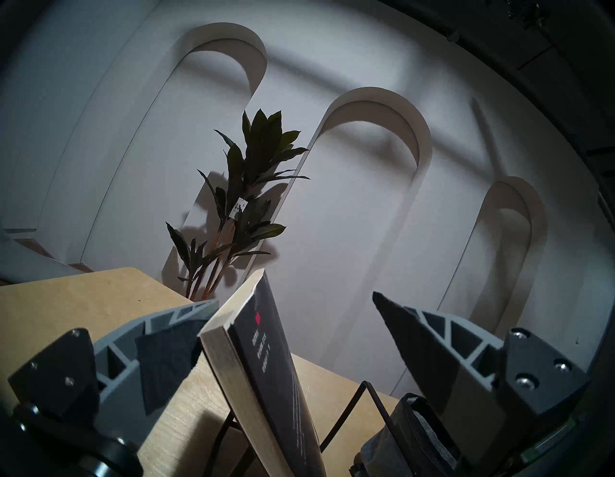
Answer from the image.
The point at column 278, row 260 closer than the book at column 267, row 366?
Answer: Nope.
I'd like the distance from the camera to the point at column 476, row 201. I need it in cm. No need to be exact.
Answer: 154 cm.
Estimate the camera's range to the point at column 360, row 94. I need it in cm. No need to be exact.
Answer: 160 cm.
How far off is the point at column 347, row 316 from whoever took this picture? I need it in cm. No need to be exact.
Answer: 165 cm.
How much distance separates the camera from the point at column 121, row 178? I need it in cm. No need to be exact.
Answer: 162 cm.
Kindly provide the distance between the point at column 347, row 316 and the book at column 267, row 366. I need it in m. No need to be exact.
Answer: 1.66 m.
